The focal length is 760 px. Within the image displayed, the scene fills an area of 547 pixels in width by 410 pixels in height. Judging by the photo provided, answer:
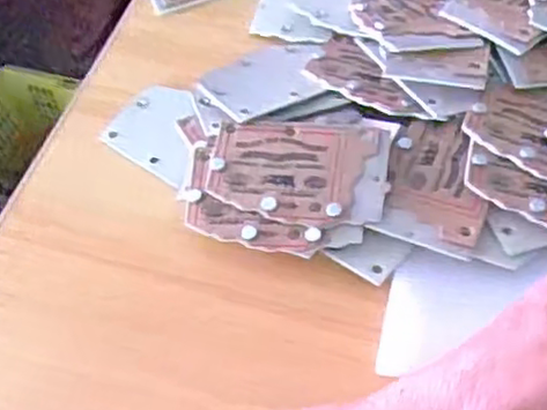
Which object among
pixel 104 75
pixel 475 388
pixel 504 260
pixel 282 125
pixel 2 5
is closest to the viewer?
pixel 475 388

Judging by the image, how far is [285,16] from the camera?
0.449 metres

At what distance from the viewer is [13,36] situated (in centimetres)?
145.9

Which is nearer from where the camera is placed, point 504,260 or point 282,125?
point 504,260

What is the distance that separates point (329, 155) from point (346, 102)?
44 mm

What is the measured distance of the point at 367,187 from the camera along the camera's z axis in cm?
35.3

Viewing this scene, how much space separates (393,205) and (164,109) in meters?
0.139

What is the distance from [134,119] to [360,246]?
148 mm

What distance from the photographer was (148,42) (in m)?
0.456

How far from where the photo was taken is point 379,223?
1.137 feet

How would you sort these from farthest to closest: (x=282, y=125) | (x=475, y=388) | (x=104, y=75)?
1. (x=104, y=75)
2. (x=282, y=125)
3. (x=475, y=388)

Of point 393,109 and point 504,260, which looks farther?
point 393,109

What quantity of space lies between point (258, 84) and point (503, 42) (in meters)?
0.128

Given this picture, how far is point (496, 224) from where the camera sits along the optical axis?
0.345m

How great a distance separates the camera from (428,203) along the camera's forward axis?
1.153ft

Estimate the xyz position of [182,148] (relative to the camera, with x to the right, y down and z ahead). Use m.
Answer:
(-0.046, -0.029, 0.395)

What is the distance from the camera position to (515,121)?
1.190 feet

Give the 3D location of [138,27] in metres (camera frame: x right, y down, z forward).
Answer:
(-0.080, -0.106, 0.464)

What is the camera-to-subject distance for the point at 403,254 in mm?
344

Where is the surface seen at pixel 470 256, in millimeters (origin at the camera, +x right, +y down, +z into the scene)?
(89, 23, 336)

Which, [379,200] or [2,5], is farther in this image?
[2,5]

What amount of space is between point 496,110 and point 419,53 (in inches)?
1.94

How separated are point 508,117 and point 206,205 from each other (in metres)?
0.152
